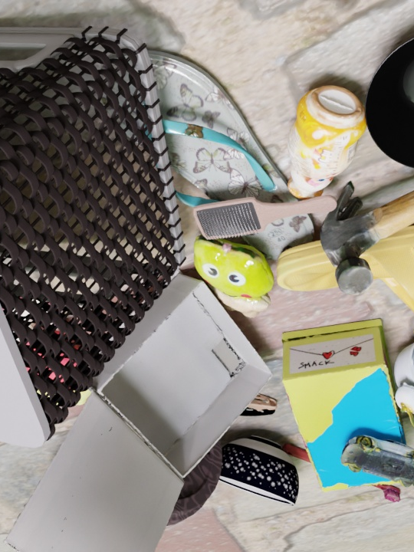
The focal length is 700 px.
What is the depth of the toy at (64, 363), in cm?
84.4
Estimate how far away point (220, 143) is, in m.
0.635
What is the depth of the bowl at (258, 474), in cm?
92.0
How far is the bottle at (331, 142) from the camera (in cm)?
63.6
